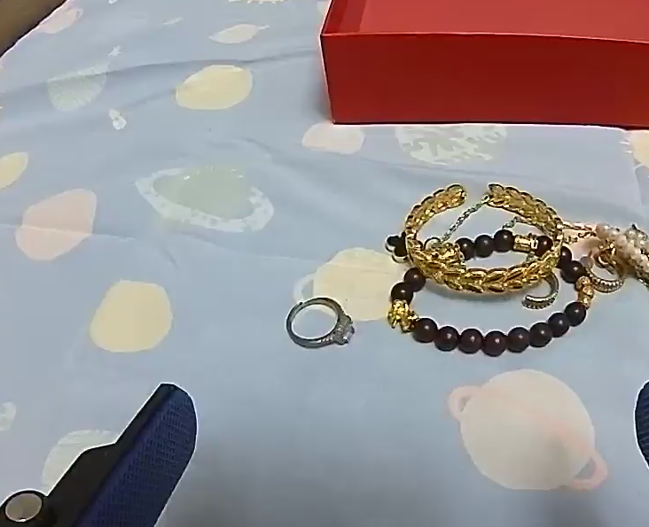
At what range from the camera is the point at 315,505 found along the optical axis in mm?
151

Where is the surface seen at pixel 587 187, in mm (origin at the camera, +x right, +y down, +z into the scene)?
(111, -32, 213)

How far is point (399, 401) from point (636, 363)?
0.267 ft

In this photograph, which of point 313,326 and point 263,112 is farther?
point 263,112

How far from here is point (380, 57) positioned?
0.229 meters

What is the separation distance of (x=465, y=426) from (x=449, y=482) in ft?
0.062

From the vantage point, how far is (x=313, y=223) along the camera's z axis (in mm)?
222

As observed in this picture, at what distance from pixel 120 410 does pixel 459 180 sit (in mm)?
162

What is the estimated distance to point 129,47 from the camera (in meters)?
0.348

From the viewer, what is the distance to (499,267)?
19.6 cm

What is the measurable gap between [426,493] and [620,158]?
17.4 cm

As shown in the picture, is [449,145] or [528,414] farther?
[449,145]

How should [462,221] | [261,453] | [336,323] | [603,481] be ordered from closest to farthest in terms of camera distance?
1. [603,481]
2. [261,453]
3. [336,323]
4. [462,221]

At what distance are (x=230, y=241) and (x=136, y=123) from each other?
0.382 feet

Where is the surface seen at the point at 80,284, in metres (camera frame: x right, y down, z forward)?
(-0.105, 0.010, 0.219)

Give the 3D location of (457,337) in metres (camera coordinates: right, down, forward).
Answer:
(0.043, 0.025, 0.176)

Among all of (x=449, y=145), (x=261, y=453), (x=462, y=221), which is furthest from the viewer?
(x=449, y=145)

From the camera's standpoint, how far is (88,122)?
0.297 meters

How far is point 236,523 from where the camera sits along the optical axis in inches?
5.91

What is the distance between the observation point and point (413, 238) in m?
0.201

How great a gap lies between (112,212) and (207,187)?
0.157 ft

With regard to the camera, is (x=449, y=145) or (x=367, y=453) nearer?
(x=367, y=453)

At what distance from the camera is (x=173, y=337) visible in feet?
0.643
